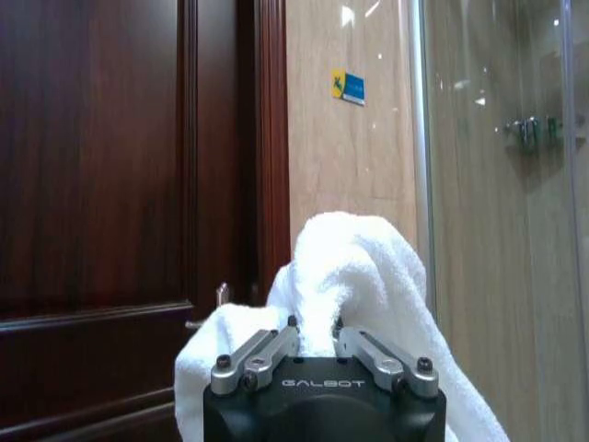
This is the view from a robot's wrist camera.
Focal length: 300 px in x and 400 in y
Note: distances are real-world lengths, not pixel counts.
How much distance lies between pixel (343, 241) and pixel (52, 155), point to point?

approx. 67.4 centimeters

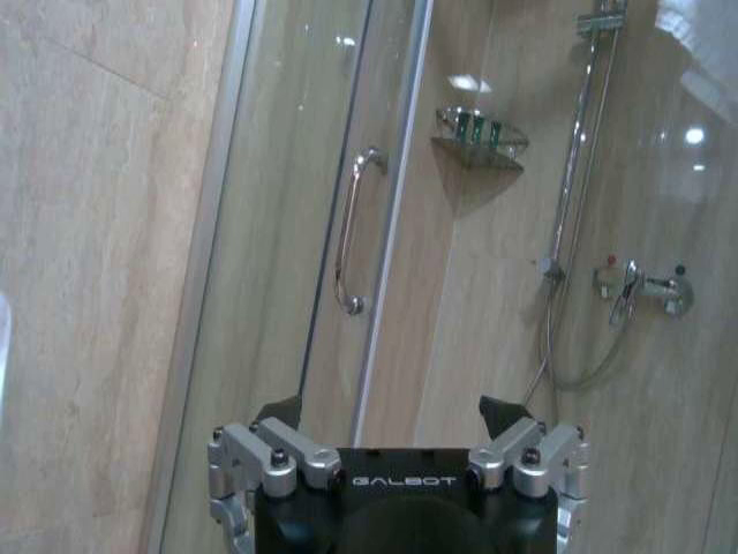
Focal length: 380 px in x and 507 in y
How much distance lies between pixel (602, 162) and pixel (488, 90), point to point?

approx. 45.2 centimeters

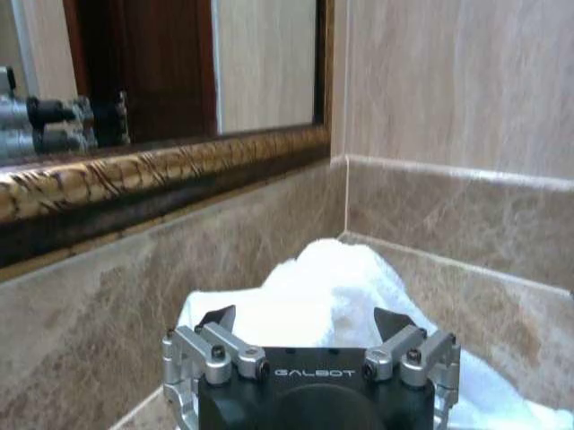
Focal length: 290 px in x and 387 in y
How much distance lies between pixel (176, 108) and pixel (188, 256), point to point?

approx. 85.8 centimeters

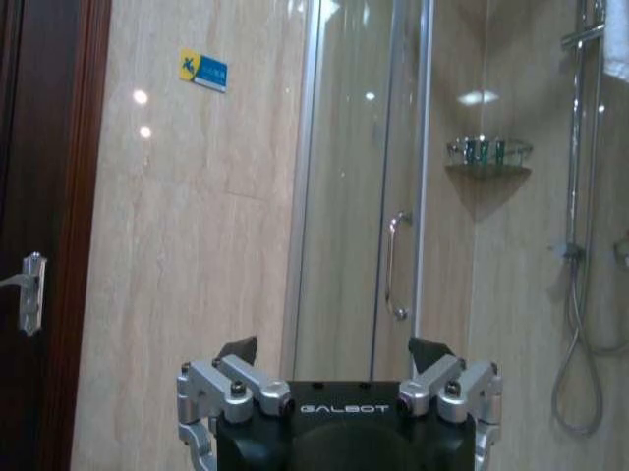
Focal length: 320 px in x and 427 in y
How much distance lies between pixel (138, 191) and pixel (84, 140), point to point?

approx. 13.8 centimeters

